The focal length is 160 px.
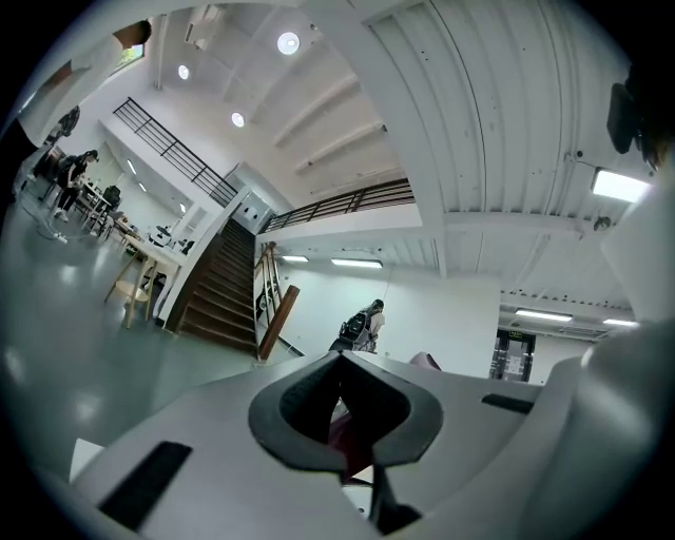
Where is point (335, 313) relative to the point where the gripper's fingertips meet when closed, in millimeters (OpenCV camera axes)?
(-29, 846, 3328)

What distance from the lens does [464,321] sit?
2.016 m

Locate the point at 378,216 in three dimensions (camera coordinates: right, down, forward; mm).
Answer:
(607, -829, 2244)

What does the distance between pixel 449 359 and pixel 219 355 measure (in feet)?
10.151

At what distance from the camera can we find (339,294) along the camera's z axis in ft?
12.007

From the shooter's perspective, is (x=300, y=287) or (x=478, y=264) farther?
(x=300, y=287)

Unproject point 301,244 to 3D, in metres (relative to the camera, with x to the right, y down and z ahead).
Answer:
(-0.866, -0.696, 3.783)

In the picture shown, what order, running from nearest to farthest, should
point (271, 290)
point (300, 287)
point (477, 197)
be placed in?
1. point (477, 197)
2. point (271, 290)
3. point (300, 287)

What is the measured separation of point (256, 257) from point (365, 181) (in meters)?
4.675

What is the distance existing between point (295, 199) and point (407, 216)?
6092 mm

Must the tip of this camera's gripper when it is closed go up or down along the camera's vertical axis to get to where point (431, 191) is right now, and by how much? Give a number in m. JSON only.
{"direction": "up", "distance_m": 0.825}

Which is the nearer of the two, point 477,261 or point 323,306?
point 477,261

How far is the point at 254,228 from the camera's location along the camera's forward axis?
699.9 centimetres

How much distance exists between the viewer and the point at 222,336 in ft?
6.171

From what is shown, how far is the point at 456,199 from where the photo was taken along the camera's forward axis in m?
1.436

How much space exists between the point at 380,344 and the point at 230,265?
354.0 centimetres

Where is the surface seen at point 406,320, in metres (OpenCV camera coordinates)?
(1.198, 0.814, 2.563)

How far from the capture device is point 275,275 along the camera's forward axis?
3219 mm

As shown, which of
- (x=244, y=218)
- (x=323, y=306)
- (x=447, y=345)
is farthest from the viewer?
(x=244, y=218)

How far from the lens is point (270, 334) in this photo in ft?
7.440

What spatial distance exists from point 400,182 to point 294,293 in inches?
107.14

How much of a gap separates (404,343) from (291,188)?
7140 millimetres

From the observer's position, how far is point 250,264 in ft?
12.967

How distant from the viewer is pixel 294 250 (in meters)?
4.976

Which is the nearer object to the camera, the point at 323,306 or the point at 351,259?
the point at 351,259

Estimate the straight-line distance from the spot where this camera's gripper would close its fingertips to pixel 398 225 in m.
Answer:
2.118

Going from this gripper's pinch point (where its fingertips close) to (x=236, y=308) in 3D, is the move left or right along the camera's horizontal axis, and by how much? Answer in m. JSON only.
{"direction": "left", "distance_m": 1.796}
